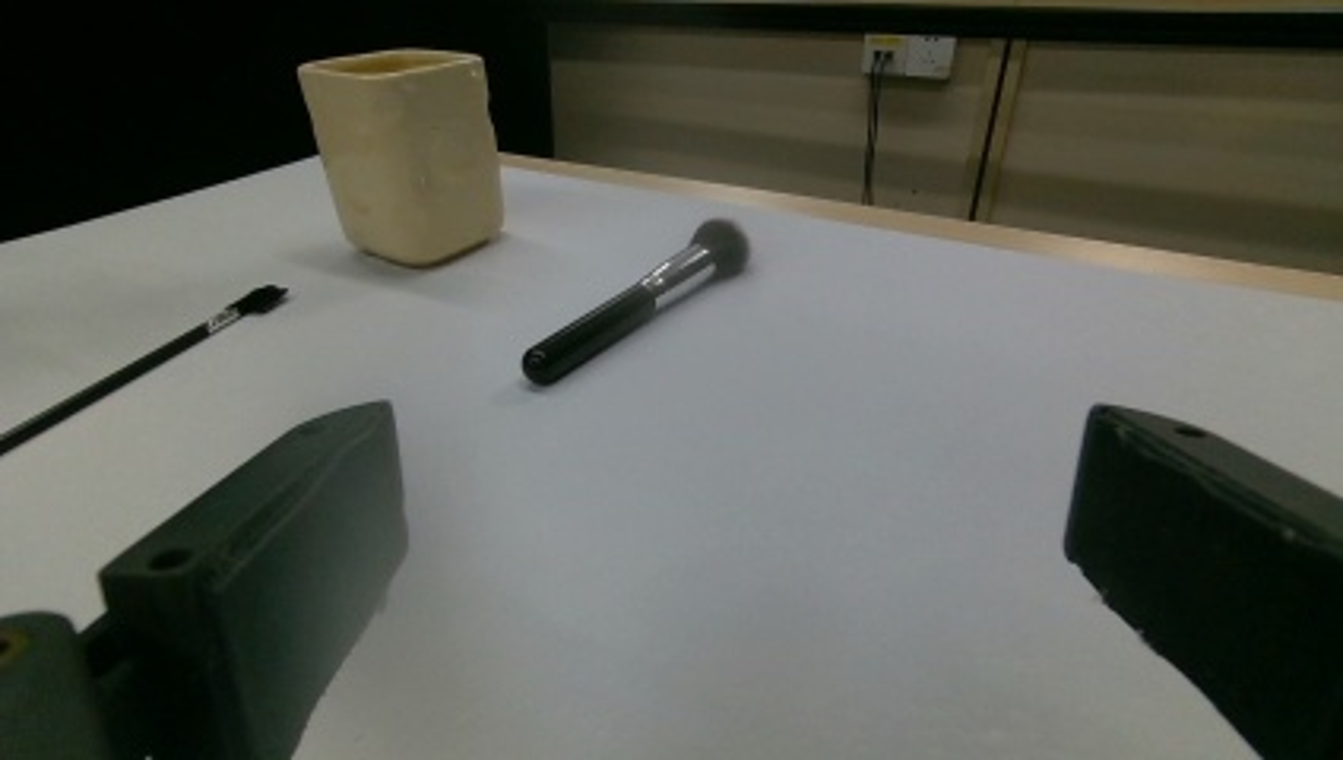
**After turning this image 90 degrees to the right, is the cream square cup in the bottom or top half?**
Top

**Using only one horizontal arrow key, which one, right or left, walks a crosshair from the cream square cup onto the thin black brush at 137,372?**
Left

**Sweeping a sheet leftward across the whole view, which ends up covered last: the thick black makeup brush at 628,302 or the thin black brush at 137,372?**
The thin black brush

